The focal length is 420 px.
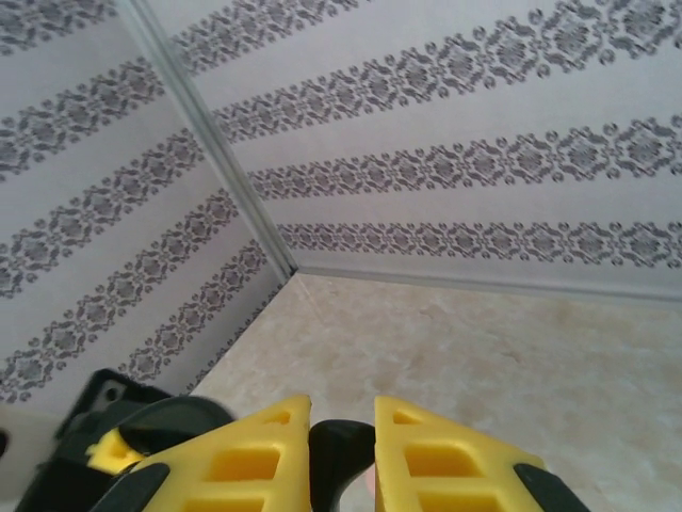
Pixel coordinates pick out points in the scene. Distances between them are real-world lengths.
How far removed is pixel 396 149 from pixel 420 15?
188 millimetres

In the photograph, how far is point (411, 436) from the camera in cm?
7.2

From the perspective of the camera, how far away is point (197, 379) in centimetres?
84.6

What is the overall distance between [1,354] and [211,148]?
19.15 inches

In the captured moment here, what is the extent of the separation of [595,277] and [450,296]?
210 mm

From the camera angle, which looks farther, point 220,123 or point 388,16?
point 220,123

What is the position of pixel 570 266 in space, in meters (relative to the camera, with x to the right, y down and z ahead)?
(0.329, 0.008, 0.598)

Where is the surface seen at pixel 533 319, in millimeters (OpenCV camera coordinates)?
(271, 83, 588)

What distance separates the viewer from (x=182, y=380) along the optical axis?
2.694 feet

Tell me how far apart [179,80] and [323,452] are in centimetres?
82.6

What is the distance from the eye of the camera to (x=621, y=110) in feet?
1.449

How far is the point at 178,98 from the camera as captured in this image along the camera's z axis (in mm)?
778

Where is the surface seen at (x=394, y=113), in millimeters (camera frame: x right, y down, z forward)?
(76, -208, 594)

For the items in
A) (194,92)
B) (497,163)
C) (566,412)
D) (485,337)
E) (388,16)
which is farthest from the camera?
(194,92)

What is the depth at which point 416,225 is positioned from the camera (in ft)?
2.333

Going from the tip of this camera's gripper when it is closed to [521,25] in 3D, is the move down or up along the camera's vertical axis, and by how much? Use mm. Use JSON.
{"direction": "up", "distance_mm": 285}

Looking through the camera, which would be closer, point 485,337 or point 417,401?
point 417,401

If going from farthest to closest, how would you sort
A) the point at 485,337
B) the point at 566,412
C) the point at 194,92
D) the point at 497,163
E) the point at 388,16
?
the point at 194,92
the point at 485,337
the point at 497,163
the point at 388,16
the point at 566,412

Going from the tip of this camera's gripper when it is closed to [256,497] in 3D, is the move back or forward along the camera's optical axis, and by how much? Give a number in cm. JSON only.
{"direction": "back", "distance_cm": 3.6}

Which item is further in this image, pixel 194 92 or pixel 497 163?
pixel 194 92

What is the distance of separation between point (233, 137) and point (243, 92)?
0.372ft

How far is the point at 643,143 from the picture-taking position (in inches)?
17.74

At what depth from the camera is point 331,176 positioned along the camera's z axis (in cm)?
74.3

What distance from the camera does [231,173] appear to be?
2.838 feet

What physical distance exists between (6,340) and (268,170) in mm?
504

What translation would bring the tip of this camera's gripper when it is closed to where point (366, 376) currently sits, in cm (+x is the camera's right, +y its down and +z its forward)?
(3.7, 13.8, 53.6)

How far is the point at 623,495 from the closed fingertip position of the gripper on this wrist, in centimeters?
43.8
